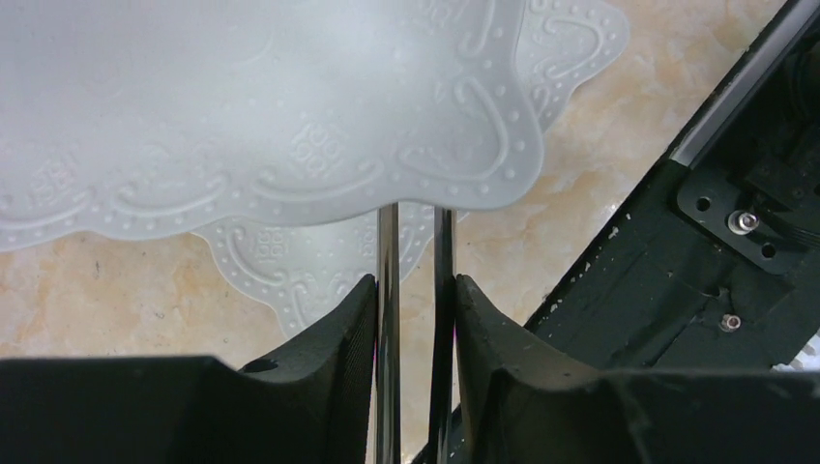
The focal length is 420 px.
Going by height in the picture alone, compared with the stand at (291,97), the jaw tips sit lower.
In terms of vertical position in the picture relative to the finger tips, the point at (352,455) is further down.
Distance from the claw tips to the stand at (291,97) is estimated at 8 centimetres.
